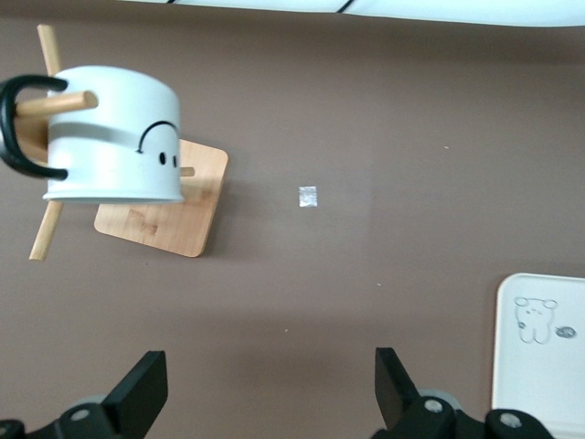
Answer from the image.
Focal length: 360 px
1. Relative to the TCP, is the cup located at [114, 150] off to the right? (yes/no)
No.
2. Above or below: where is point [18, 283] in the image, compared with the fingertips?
Above.
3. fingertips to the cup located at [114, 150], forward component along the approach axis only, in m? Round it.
0.08 metres.
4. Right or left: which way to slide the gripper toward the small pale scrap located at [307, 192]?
Right.
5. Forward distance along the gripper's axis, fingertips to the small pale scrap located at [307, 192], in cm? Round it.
36 centimetres.
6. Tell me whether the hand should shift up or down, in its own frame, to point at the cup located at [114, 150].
Up.
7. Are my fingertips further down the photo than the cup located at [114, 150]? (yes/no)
Yes.
